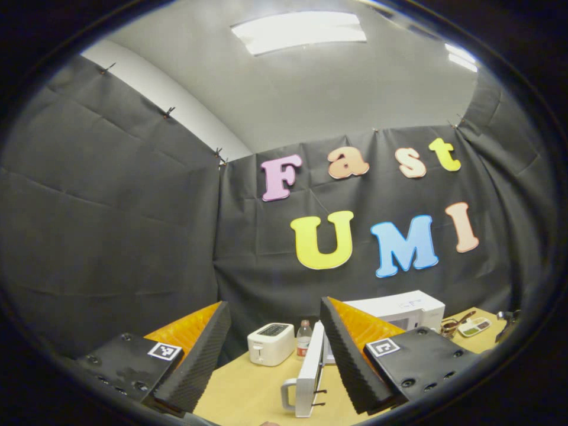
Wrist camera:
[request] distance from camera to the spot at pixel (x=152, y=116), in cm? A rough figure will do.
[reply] Roughly 81 centimeters.
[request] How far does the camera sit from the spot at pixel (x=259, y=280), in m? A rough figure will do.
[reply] Roughly 0.99 meters.
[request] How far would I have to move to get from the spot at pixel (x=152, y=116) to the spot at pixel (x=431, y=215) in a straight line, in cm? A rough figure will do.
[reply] Roughly 178 centimeters.
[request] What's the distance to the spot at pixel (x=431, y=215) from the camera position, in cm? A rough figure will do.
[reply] Roughly 84 centimeters.
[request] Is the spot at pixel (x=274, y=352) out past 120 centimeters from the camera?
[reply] No.
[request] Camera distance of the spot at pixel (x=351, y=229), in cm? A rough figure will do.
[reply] Roughly 97 centimeters.
